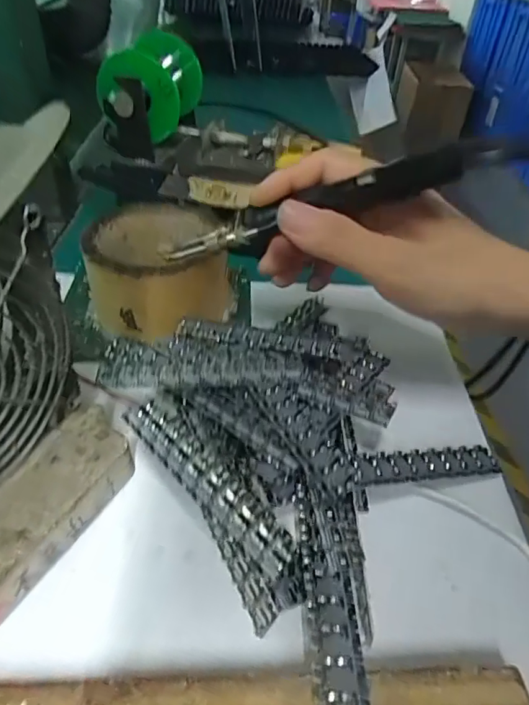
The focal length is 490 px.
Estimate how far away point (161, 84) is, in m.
0.380
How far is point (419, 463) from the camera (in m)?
0.252
